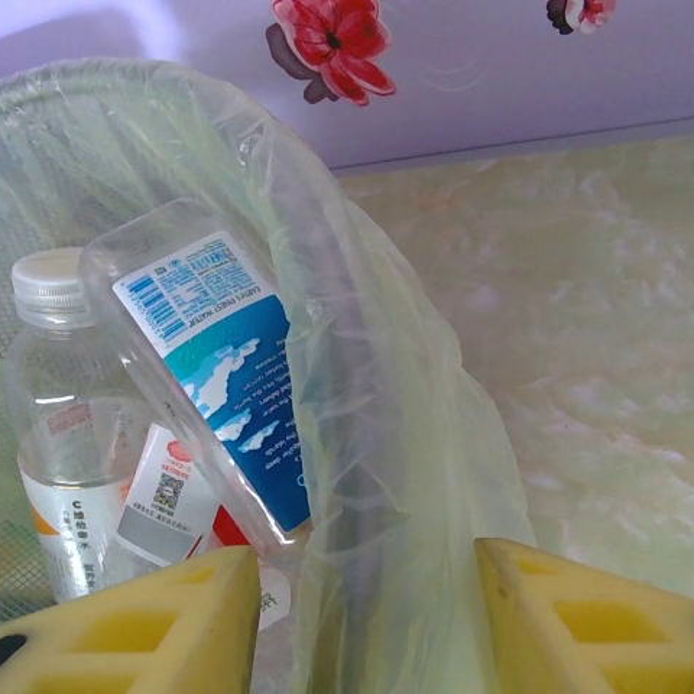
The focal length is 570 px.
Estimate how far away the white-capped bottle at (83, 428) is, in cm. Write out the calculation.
True size ≈ 12.7 cm
Edges: (51, 250), (105, 549)
Apparent size = √((105 − 51)² + (549 − 250)²) = 304 px
Depth = focal length × true size / apparent size = 570 × 12.7 / 304 = 23.8 cm
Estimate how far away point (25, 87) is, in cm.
16.9
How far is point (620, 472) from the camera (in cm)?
32.2
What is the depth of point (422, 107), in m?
0.424
